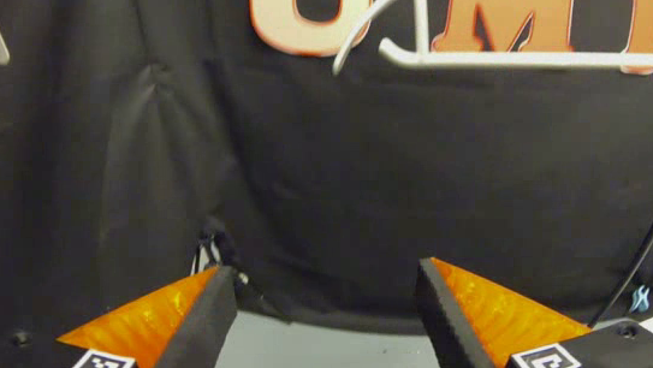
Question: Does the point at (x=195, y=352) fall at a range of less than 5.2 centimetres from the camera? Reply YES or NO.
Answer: NO

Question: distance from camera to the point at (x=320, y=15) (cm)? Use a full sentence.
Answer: The camera is separated from the point at (x=320, y=15) by 76.8 centimetres.

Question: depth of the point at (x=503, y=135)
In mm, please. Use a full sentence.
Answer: The range from the camera to the point at (x=503, y=135) is 839 millimetres.

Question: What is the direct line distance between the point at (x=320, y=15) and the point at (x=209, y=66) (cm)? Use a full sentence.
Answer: Taking depth into account, the point at (x=320, y=15) and the point at (x=209, y=66) are 32.8 centimetres apart.

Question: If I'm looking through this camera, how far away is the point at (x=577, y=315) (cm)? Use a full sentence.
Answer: From the viewpoint of this photo, the point at (x=577, y=315) is 120.5 centimetres away.

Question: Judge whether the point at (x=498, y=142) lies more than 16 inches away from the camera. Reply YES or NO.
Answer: YES

